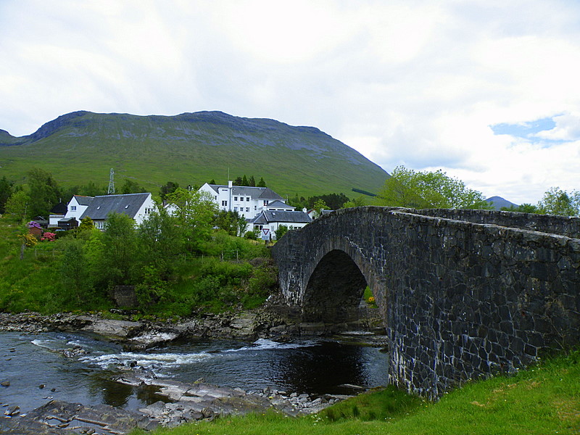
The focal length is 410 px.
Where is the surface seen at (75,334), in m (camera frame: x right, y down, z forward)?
(-14.55, 7.92, 27.56)

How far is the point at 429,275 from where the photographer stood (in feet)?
36.9

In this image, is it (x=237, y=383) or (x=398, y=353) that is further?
(x=237, y=383)

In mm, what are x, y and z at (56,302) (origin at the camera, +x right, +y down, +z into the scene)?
(-18389, 6700, 32031)

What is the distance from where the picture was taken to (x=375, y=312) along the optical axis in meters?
30.9

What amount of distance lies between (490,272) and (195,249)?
3808 cm

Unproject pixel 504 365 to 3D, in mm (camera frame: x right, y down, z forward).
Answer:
(4233, 2929, 8047)

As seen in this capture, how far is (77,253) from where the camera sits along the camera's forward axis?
109 feet

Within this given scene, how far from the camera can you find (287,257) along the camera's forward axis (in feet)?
104

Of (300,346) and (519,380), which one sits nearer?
(519,380)

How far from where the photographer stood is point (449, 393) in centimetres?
948

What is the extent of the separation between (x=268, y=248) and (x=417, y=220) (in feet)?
92.2

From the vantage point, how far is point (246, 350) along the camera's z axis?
24.5 meters

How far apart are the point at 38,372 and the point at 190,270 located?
18.4 m

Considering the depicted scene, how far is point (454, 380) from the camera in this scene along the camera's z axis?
966cm

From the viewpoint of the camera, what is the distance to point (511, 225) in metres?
14.7

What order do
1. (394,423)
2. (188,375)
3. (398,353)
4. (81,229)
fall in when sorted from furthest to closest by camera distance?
(81,229), (188,375), (398,353), (394,423)

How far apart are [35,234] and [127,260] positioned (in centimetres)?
2420

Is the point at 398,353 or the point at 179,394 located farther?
the point at 179,394

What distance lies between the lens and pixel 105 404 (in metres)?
16.0

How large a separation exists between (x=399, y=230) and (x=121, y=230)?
28.1 meters

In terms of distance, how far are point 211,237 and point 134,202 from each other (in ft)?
73.9

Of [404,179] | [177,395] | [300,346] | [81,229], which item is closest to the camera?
[177,395]
